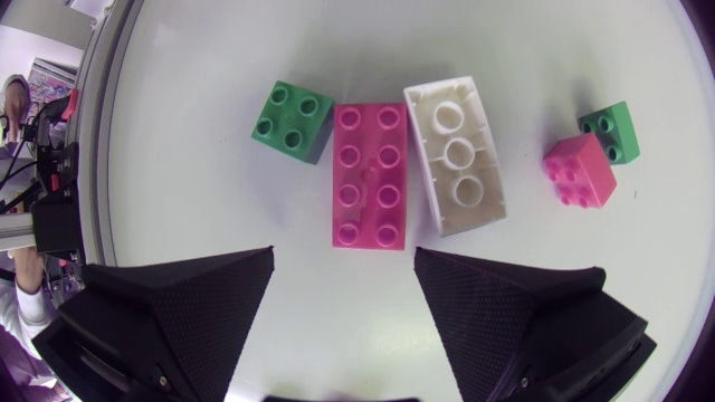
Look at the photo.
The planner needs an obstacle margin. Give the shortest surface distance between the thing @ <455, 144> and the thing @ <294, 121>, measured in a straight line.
approx. 32 mm
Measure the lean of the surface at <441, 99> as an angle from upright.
approx. 81 deg
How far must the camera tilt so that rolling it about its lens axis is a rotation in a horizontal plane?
approx. 9 deg
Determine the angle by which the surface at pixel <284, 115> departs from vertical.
approx. 88 deg
